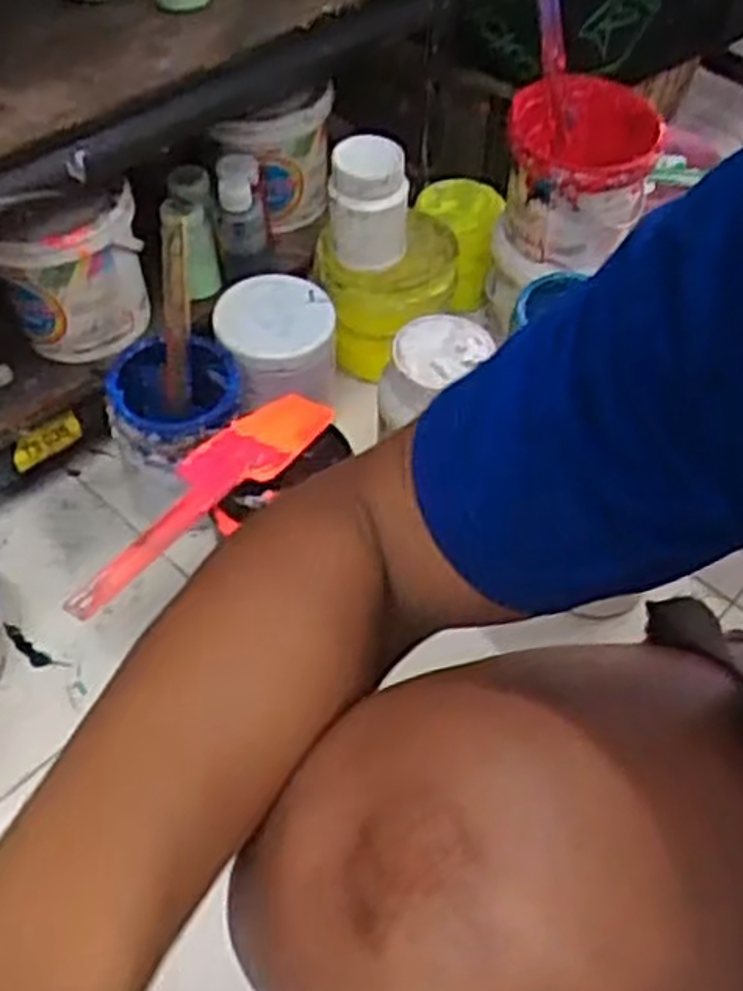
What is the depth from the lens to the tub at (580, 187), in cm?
90.9
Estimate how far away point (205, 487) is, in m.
0.707
